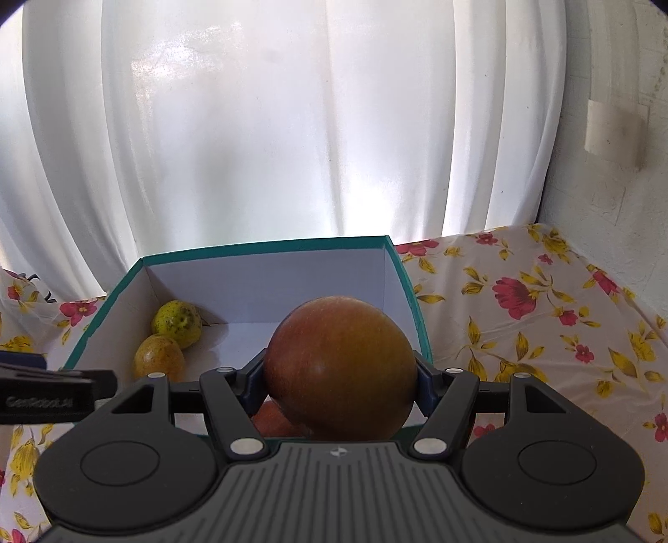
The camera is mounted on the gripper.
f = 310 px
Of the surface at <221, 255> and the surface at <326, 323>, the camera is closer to the surface at <326, 323>.
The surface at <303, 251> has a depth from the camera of 31.7 cm.
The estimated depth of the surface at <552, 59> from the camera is 32.4 cm.
